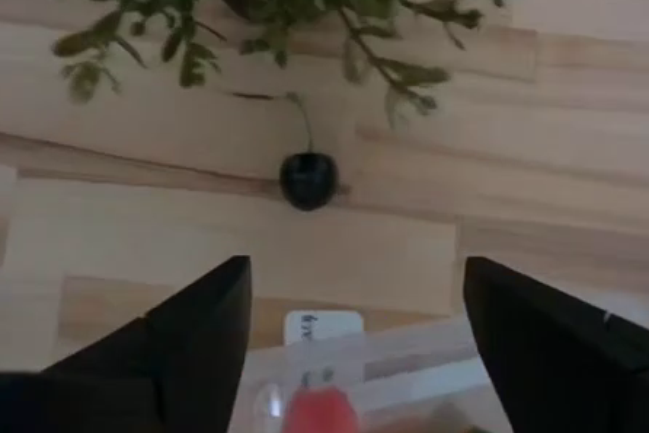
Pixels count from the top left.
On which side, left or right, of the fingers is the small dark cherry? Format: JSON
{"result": "left"}
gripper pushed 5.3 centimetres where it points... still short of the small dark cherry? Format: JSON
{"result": true}
